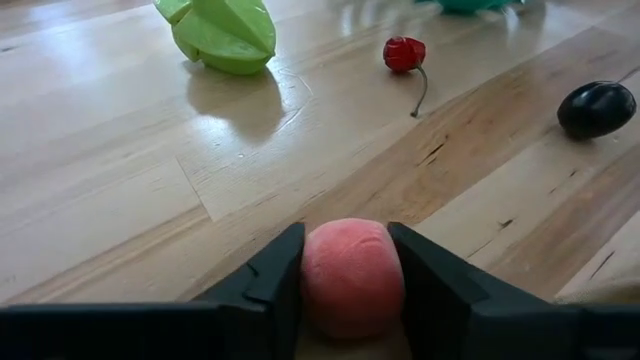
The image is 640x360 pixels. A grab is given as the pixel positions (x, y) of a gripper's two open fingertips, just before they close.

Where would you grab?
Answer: [[368, 87], [430, 46]]

